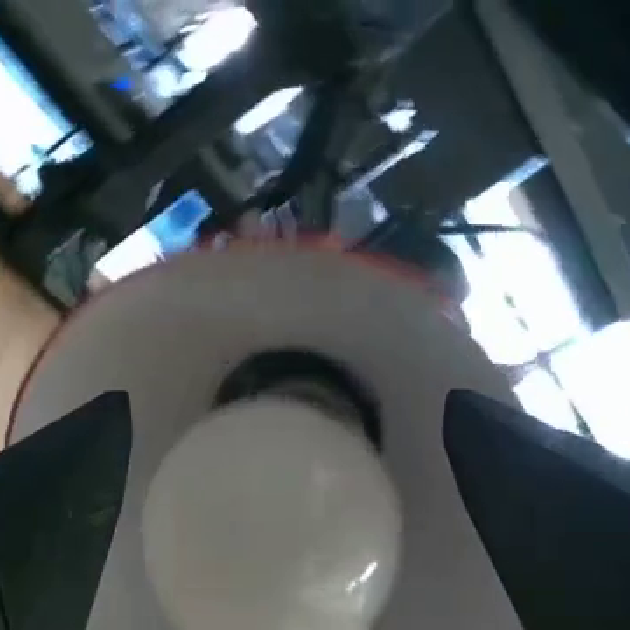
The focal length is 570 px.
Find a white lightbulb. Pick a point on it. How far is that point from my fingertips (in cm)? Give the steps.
Where the fingertips would meet: pixel (291, 412), depth ~ 10.9 cm
White lightbulb: pixel (270, 504), depth ~ 12.1 cm
Forward = object depth - fingertip depth = 12.1 - 10.9 = 1.2 cm
Right of the fingertips ~ -0.3 cm
Down from the fingertips ~ 2.2 cm
Straight-line distance = sqrt(forward**2 + right**2 + down**2) = sqrt(1.2**2 + (-0.3)**2 + 2.2**2) = 2.5 cm
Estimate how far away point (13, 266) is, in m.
0.60
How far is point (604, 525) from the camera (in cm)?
6.6
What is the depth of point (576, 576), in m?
0.07
